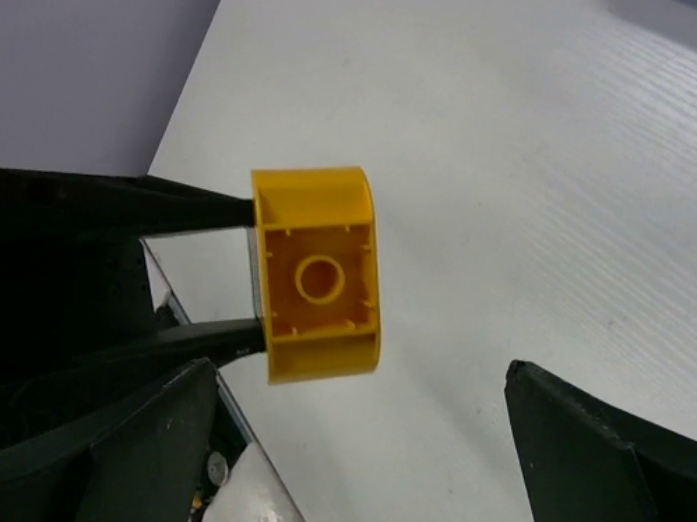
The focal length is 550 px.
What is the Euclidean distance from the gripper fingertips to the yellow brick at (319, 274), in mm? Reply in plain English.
That's about 29 mm.
